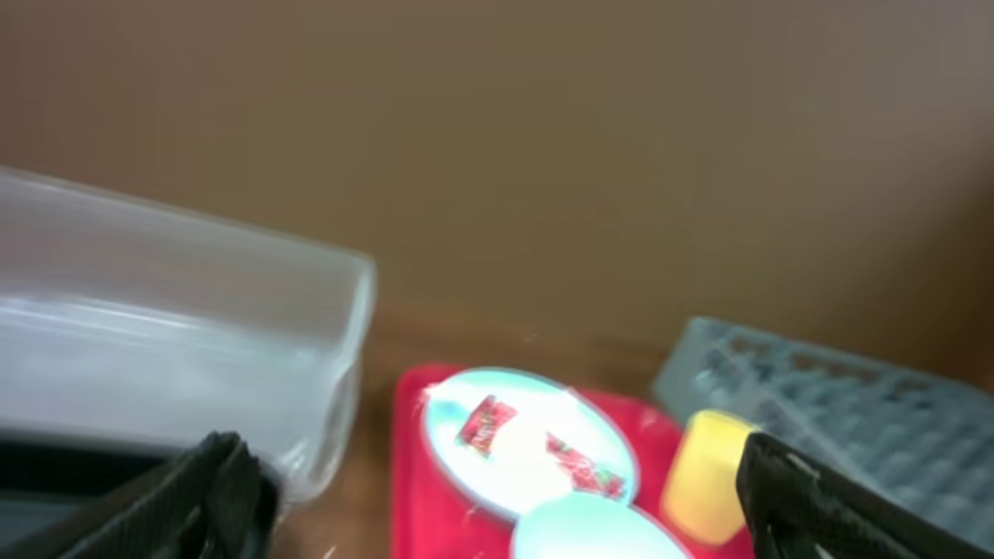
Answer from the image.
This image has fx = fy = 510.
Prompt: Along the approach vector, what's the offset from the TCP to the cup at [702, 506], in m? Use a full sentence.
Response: Measured along the approach axis, the fingertips are short of the cup at [702, 506] by 0.200 m.

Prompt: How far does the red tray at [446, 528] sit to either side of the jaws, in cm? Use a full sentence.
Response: Lining my fingers up with the red tray at [446, 528] takes a sideways move of 3.5 cm to the left.

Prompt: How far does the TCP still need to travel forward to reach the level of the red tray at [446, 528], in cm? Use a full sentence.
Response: The gripper's remaining advance to be level with the red tray at [446, 528] is 15.9 cm.

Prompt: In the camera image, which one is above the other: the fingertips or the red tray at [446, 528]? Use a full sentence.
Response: The fingertips appear above the red tray at [446, 528] in the camera image.

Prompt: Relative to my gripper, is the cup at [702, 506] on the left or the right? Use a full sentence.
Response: The lateral correction needed for the cup at [702, 506] is to the right.

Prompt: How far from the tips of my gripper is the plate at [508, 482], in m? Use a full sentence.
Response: Right now, the plate at [508, 482] is 0.302 m from the gripper tips.

